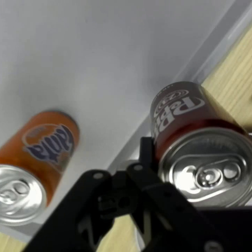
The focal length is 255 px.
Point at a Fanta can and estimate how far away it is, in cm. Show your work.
Pixel: (43, 147)
Edge pixels: (4, 143), (53, 195)
Apparent size = √((53 - 4)² + (195 - 143)²) = 71 px
Physical size ≈ 5.5 cm
Depth = focal length · physical size / apparent size = 255 · 5.5 / 71 = 19.8 cm
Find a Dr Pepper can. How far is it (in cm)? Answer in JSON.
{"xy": [181, 108], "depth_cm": 16.0}
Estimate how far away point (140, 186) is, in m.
0.105
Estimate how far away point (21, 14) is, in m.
0.231
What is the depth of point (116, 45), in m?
0.245
